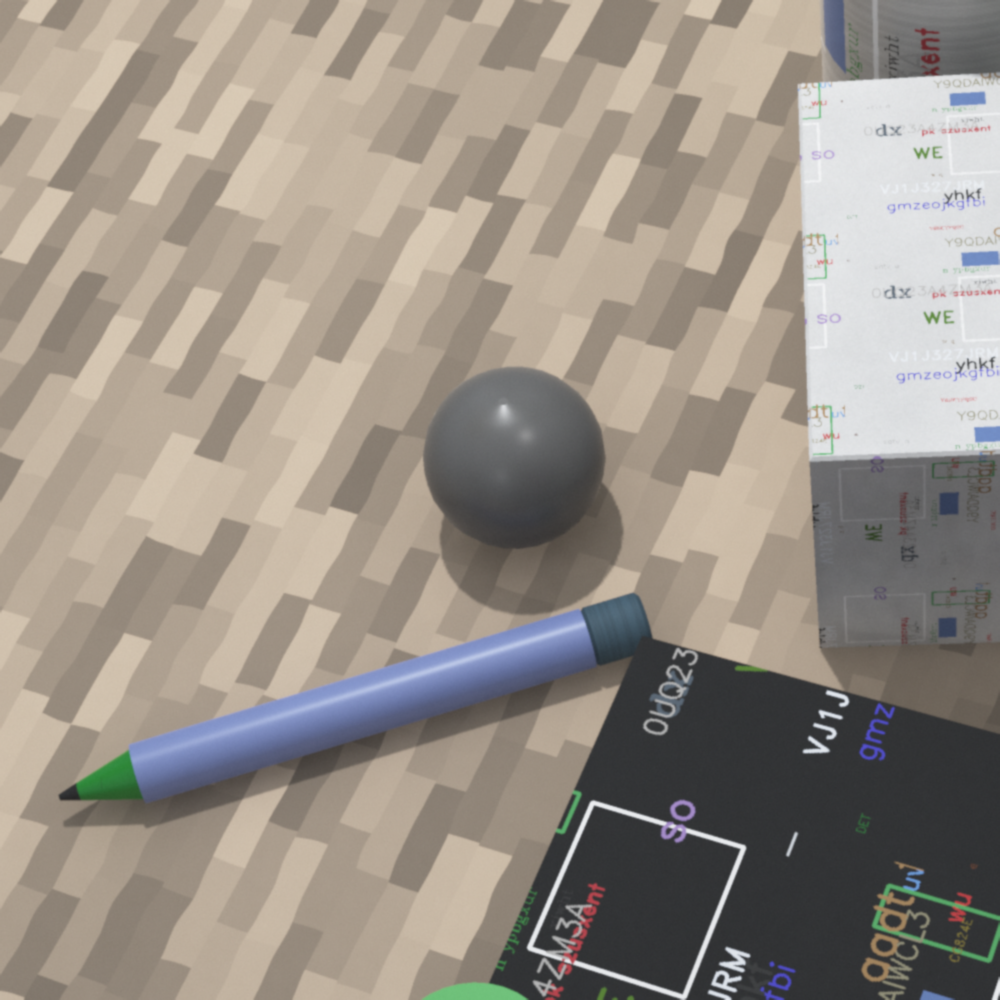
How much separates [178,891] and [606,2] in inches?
12.00

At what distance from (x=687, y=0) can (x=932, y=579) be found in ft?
0.77

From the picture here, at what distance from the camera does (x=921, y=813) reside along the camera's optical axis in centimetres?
61.9

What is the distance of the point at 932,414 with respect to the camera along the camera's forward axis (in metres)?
0.62

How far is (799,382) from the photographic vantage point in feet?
2.38

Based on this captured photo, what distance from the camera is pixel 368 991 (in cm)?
63.6

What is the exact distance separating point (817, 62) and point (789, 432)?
13.2cm

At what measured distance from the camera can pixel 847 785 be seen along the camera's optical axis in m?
0.63

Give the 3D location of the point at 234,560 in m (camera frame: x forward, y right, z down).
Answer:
(0.713, -0.068, 0.015)

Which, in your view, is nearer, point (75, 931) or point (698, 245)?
point (75, 931)

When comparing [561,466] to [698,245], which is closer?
[561,466]

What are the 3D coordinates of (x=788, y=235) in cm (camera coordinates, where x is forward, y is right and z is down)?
(75.4, 7.8, -7.2)

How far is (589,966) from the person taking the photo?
60.7 cm

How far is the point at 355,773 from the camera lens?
2.201 feet

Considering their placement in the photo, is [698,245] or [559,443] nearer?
[559,443]

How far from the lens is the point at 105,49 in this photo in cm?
83.0

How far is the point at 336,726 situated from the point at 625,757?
0.07 meters
